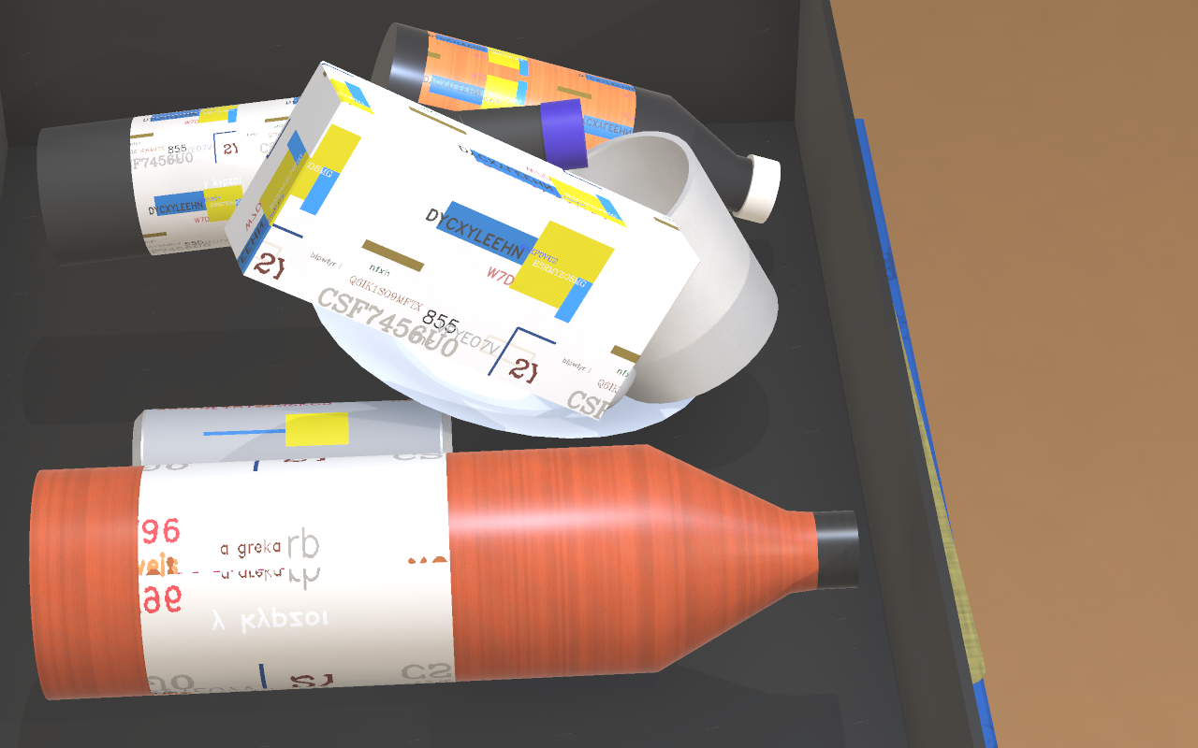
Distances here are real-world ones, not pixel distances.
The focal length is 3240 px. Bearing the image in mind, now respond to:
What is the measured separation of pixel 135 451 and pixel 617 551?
25.5 centimetres

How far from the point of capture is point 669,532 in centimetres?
120.9

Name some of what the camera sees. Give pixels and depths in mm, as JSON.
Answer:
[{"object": "bottle", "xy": [403, 568], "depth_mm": 1201}]

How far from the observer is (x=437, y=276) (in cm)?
127.1

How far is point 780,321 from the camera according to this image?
150.2 cm

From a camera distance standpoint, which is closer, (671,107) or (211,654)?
(211,654)

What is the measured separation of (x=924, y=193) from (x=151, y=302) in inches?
55.76

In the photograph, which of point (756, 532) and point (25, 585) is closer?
point (756, 532)

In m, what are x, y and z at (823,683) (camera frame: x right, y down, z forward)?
(0.091, 0.126, 1.320)

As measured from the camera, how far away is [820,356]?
1482mm

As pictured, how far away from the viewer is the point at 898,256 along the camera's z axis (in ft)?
9.06

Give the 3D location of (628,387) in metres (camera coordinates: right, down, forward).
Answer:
(0.013, 0.006, 1.388)

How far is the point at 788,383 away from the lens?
1.47m

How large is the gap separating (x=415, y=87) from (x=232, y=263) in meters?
0.15

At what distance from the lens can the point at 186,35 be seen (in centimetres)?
157.1

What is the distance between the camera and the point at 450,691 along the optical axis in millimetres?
1316

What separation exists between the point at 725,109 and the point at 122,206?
1.209 ft

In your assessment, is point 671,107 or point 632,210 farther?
point 671,107
